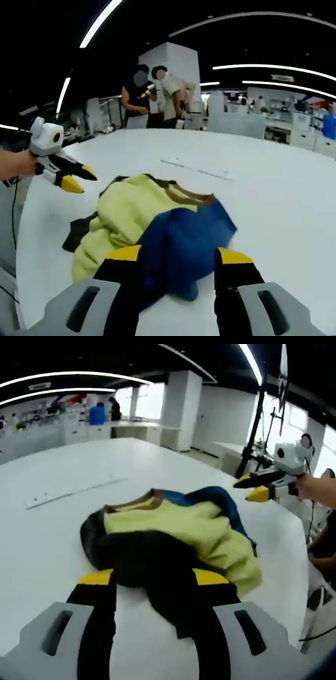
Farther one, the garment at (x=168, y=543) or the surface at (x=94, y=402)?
The surface at (x=94, y=402)
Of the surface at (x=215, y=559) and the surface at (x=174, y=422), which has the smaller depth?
The surface at (x=215, y=559)
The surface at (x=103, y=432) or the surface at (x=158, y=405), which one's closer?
The surface at (x=103, y=432)
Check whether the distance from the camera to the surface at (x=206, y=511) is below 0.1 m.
No
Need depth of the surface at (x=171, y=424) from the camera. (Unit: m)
3.65 m
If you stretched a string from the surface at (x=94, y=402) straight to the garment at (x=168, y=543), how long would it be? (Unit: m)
6.67 m
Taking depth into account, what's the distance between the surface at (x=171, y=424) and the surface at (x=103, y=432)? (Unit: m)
2.37 m
